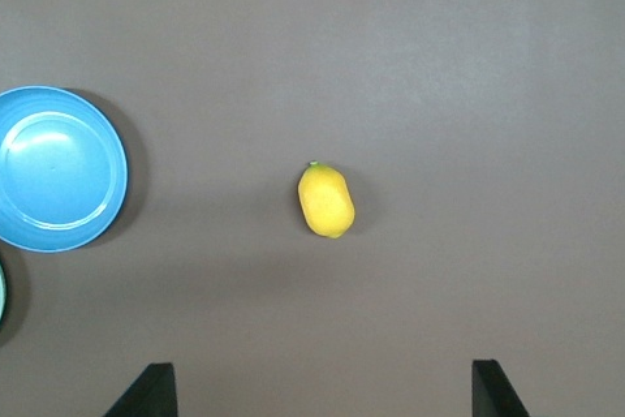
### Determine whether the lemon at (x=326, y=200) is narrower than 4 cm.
No

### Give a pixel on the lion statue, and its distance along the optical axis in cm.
I don't see the lion statue anywhere in the frame.

